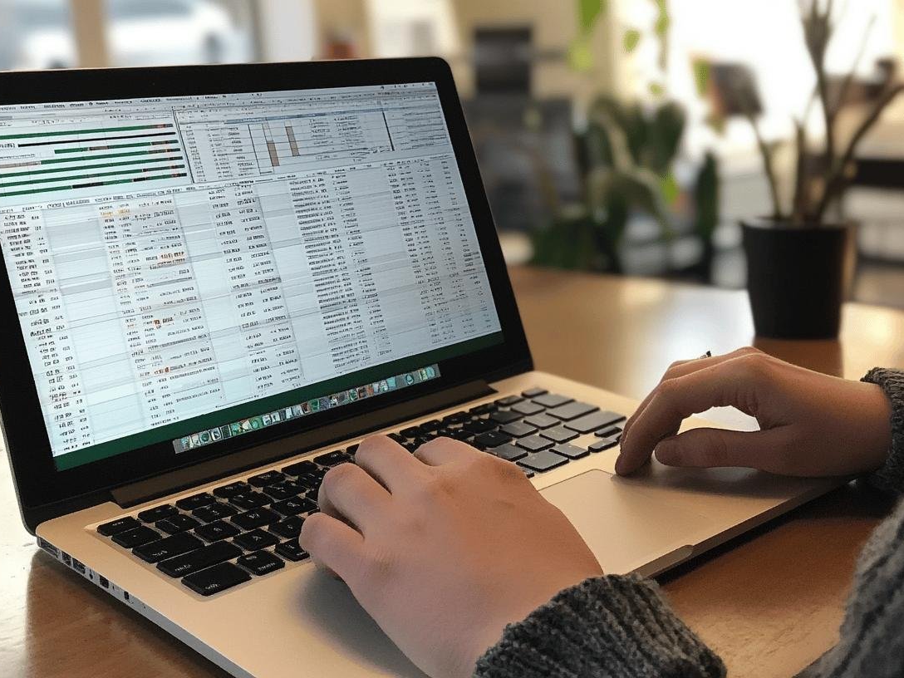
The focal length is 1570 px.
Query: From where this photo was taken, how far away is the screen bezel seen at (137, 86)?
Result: 34.4 in or so.
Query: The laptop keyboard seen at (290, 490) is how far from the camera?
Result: Close to 32.7 in.
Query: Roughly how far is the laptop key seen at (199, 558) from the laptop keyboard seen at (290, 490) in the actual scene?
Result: It's about 3.3 in.
